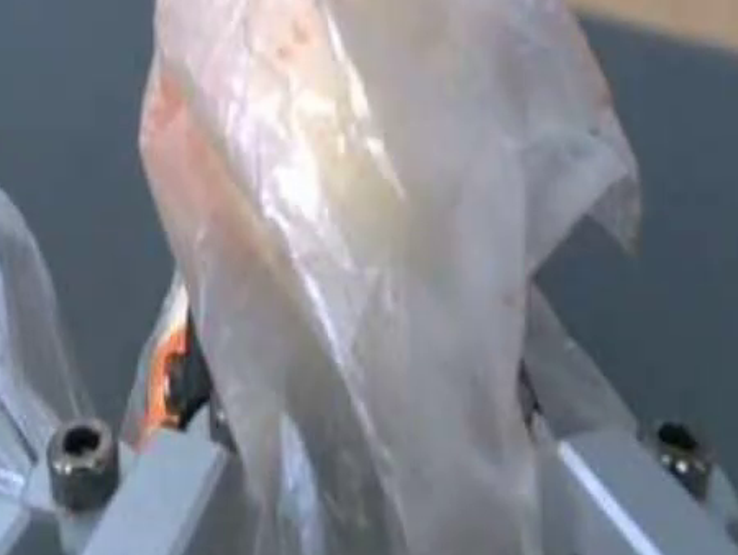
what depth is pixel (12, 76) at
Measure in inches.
about 8.0 in

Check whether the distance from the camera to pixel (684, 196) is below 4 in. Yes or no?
no

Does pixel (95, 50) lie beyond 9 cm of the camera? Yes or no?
yes

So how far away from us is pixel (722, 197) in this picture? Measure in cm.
about 19.3 cm

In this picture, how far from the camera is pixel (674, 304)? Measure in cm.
about 18.1 cm

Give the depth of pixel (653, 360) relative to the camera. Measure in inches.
about 6.9 in

